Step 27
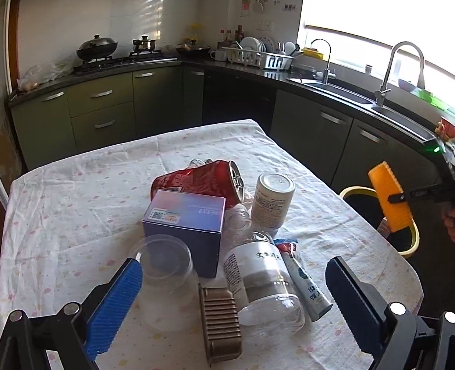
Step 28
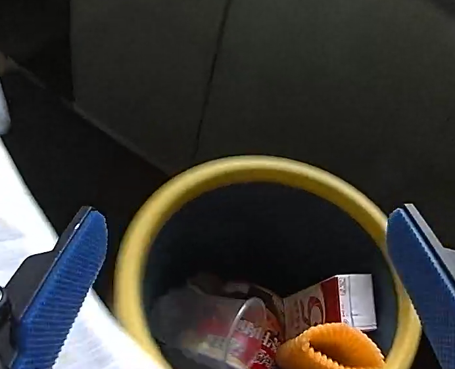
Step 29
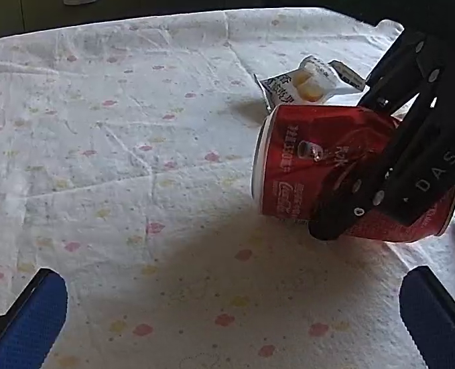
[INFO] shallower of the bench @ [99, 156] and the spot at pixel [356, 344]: The spot at pixel [356, 344].
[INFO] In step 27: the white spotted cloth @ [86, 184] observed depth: 35.9 cm.
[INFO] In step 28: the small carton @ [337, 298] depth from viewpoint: 32.8 cm.
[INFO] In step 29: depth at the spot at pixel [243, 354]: 18.7 cm.
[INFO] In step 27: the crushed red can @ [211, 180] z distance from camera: 25.8 cm.
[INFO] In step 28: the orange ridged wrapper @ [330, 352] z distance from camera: 28.7 cm.
